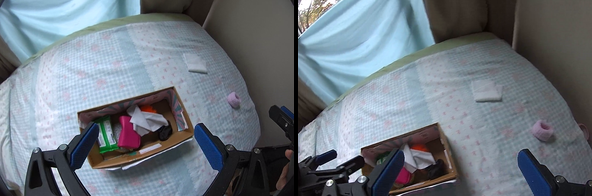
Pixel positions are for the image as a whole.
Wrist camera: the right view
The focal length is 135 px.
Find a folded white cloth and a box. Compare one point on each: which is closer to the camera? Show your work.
Folded white cloth: pixel (487, 90), depth ≈ 52.7 cm
Box: pixel (452, 164), depth ≈ 33.7 cm
Compare the depths: 33.7 < 52.7
Closer to the camera: box
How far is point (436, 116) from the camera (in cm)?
51.8
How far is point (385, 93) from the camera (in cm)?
61.9
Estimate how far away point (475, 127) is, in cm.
47.5
